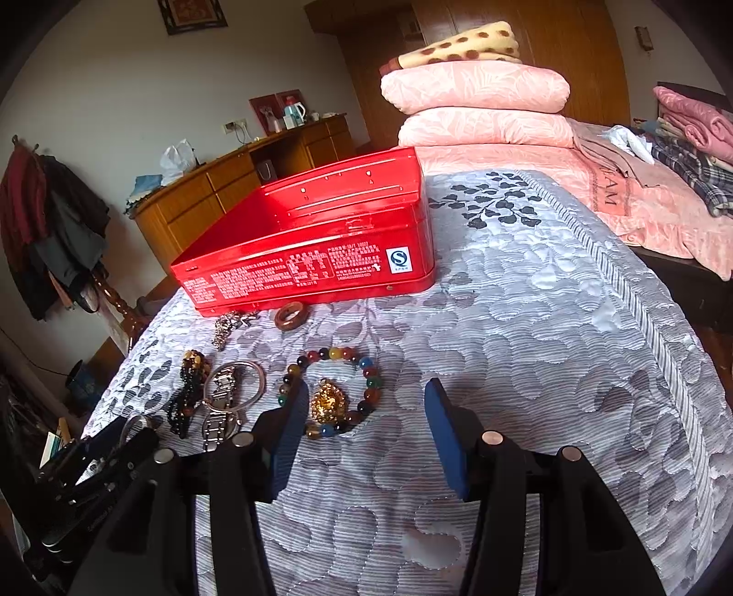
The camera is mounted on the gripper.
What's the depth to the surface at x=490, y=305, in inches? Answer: 7.0 inches
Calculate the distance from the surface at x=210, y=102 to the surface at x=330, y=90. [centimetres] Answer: 184.6 centimetres
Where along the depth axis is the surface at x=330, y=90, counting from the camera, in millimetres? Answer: 2784 millimetres
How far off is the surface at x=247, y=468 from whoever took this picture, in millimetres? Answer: 65 millimetres
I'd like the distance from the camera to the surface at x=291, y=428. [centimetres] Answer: 9.0 centimetres
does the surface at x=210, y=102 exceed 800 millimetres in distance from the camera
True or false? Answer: true
